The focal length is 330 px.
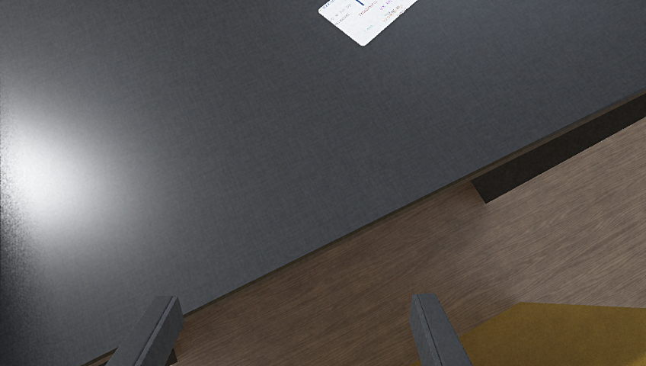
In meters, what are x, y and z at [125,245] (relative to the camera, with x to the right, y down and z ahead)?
(-0.134, 0.043, 0.227)

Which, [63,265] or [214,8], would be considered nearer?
[63,265]

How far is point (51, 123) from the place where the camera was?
0.256m

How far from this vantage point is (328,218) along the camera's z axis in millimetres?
232

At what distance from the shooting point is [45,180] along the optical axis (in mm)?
242

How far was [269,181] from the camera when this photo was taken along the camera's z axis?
0.790 feet

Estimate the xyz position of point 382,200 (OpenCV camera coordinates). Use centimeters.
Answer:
(4.2, 1.3, 23.6)

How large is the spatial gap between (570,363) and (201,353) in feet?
3.181

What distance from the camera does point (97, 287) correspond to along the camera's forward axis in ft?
0.717

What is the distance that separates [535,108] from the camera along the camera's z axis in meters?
0.259

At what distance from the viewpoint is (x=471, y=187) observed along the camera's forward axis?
1221 millimetres

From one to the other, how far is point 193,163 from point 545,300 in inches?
49.48

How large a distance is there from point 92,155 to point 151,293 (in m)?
0.114

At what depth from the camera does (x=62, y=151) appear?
0.249 metres

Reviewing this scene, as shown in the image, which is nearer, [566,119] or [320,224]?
[320,224]

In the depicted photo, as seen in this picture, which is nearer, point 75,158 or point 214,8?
point 75,158

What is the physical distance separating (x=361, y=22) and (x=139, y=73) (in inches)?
7.39
